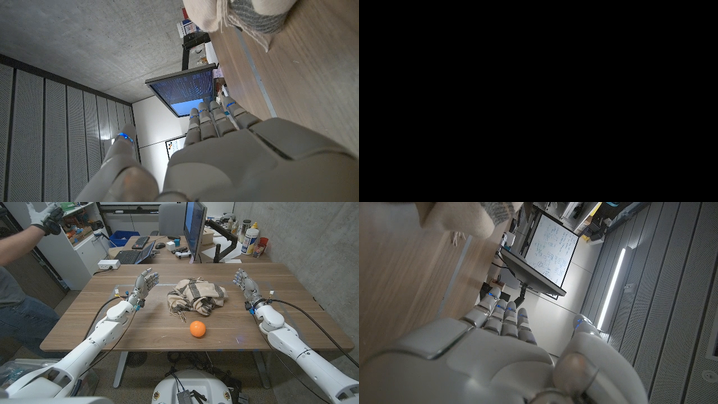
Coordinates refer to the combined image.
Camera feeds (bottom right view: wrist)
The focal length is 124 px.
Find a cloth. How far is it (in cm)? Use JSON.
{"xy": [465, 215], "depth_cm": 12.4}
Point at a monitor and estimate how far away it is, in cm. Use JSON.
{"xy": [527, 274], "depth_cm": 63.6}
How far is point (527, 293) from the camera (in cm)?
229.4
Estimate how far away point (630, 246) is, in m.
2.009
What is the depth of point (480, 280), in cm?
49.2
